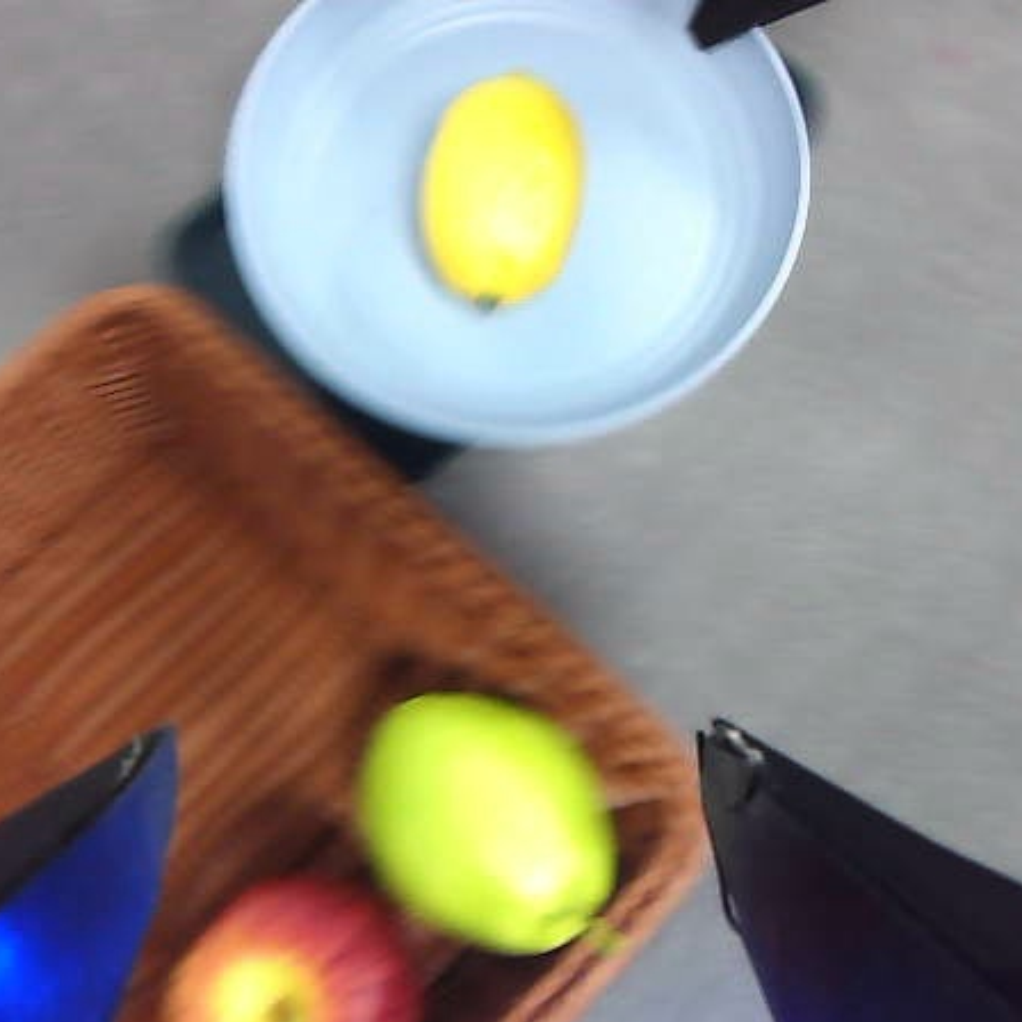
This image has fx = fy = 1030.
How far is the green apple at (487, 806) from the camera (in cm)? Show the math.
True span ≈ 7.3 cm
Endpoints: (487, 696), (487, 947)
Span in pixels = 947 − 696 = 251 px
Depth = focal length × true span ÷ span in pixels = 1030 × 7.3 ÷ 251 = 30.0 cm
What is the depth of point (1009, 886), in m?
0.070
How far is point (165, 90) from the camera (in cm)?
50.1
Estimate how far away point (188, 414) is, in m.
0.415
